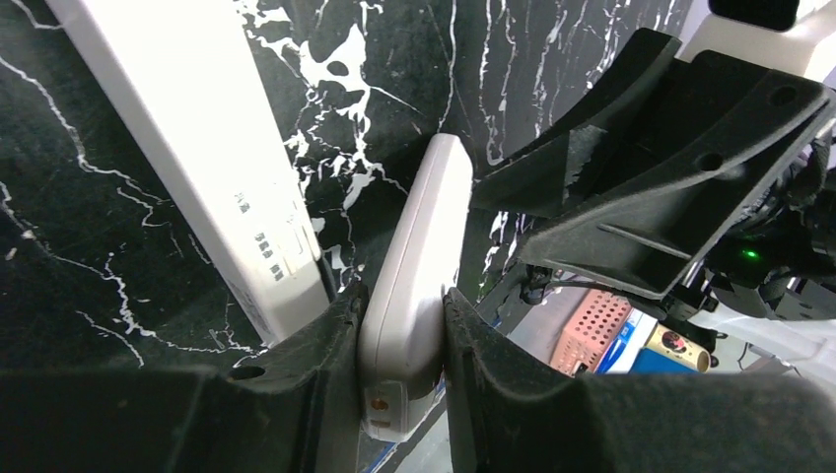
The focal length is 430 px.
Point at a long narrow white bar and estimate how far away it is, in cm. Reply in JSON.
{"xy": [164, 48], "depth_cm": 7.7}
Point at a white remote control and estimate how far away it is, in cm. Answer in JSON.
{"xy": [401, 330], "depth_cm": 10.8}
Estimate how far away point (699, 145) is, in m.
0.167
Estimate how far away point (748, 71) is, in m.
0.176
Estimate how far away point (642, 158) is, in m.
0.208
